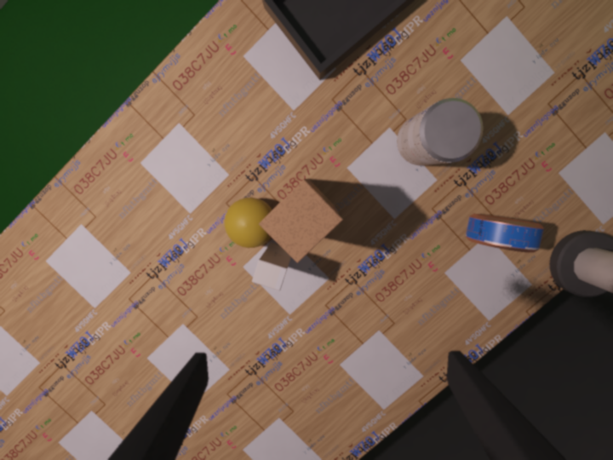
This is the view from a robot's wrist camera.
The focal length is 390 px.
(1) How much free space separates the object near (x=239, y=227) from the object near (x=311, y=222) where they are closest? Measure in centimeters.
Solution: 0.5cm
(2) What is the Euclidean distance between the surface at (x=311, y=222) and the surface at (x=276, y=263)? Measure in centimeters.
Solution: 10.5cm
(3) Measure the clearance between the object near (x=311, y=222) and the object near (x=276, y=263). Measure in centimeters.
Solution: 2.7cm
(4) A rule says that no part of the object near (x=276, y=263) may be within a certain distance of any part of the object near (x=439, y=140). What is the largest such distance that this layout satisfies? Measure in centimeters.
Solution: 19.6cm
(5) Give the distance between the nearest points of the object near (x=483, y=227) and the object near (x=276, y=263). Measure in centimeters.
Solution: 22.8cm
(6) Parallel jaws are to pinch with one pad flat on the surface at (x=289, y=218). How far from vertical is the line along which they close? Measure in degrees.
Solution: 0°
